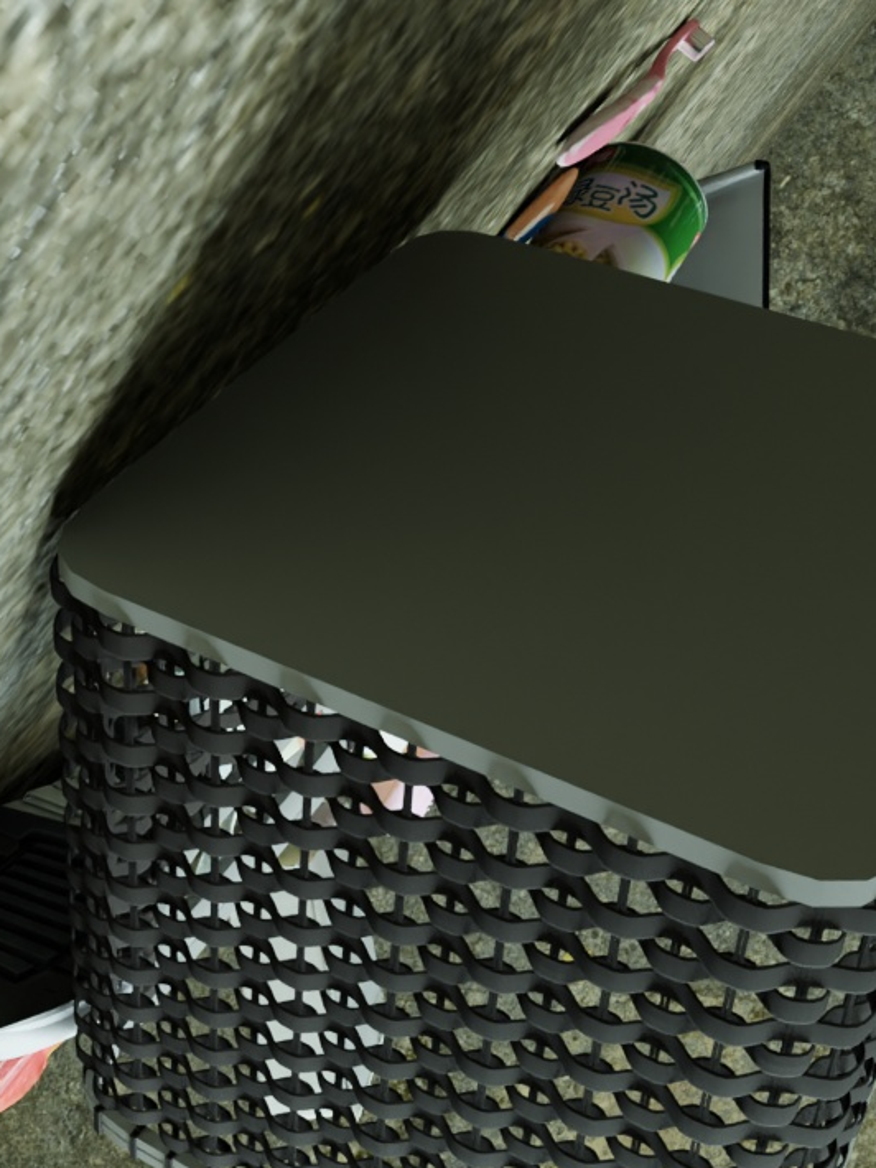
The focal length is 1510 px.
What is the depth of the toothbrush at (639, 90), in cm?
67.0
